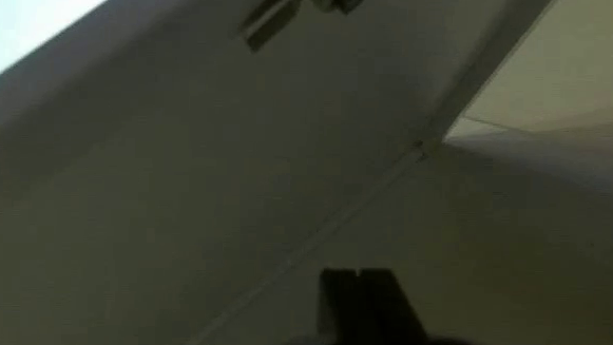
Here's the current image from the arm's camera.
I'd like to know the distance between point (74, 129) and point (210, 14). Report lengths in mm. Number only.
43
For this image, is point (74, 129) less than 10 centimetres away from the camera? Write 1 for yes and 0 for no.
0
